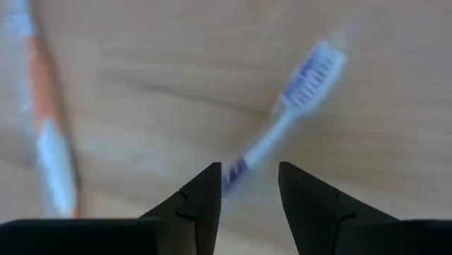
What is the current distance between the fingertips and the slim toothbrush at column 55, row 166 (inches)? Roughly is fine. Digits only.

5

